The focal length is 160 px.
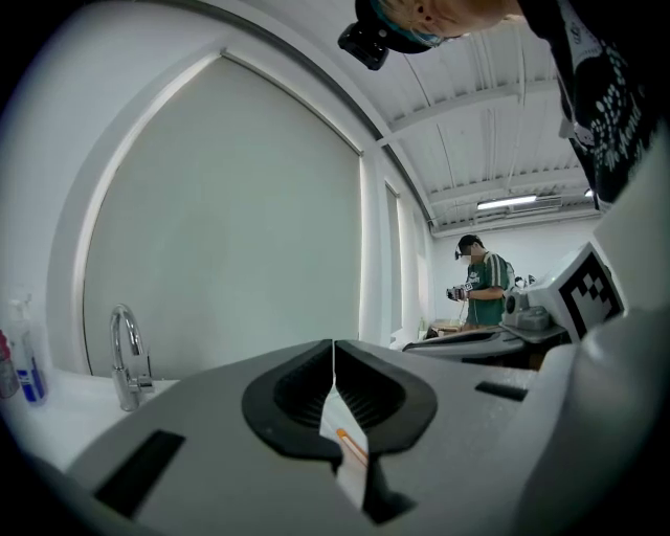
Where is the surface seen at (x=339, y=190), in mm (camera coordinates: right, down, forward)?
(37, -583, 1147)

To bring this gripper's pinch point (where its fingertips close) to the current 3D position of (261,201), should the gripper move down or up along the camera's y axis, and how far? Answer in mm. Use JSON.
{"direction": "up", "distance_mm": 361}

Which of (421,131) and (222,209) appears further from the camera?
(421,131)

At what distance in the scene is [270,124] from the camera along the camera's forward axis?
0.70 m

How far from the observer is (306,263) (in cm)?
87.6

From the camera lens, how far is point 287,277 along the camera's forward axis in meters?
0.78

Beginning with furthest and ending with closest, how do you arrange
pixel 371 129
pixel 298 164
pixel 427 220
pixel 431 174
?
pixel 427 220
pixel 431 174
pixel 371 129
pixel 298 164

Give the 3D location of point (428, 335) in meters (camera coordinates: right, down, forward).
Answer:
(1.461, 1.091, 2.143)

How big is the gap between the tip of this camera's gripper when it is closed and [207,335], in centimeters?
65.3

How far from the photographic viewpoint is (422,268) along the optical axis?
2441 mm

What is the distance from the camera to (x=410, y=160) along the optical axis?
1.77 metres

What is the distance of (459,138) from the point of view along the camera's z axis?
1.26 m

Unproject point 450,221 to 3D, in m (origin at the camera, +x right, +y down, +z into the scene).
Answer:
(2.583, -0.992, 3.010)

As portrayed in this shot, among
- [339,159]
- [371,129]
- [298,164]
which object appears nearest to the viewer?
[298,164]

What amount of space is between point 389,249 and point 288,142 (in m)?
1.11

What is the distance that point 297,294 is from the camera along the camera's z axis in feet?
2.69

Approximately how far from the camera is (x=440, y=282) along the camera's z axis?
3.06 meters

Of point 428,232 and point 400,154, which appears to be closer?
point 400,154

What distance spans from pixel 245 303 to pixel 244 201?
448mm

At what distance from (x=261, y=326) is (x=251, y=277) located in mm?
224

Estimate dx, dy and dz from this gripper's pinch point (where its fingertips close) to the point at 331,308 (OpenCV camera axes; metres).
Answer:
(-0.031, 0.222, 0.890)

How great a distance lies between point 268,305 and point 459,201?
3.36 metres

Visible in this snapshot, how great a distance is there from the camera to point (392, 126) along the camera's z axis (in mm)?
1261

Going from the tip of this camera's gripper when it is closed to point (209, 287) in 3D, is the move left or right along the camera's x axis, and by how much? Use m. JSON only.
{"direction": "left", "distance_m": 0.485}

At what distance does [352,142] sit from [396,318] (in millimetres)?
1971

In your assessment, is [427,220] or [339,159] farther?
[427,220]

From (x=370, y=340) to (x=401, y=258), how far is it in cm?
127.1
